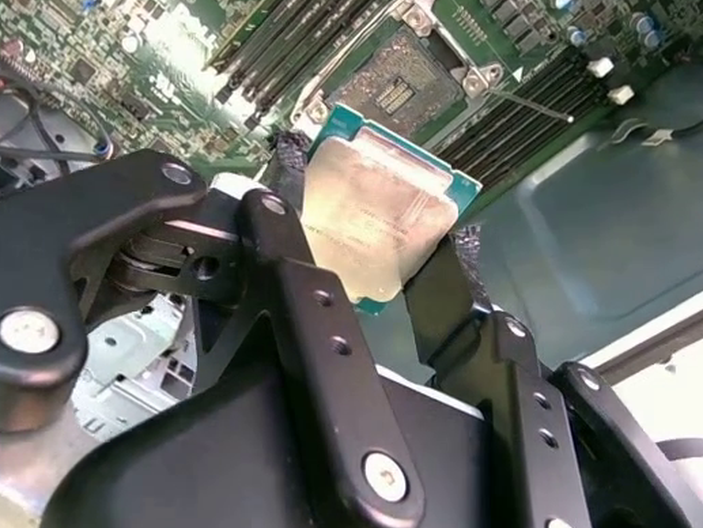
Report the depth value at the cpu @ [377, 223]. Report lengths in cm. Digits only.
14.5
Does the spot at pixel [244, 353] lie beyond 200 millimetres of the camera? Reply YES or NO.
NO
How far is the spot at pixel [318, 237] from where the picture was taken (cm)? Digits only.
14.7
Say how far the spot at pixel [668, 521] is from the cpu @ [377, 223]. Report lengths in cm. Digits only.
8.9
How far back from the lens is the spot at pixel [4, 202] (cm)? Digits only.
7.3
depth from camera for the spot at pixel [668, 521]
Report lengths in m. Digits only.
0.088
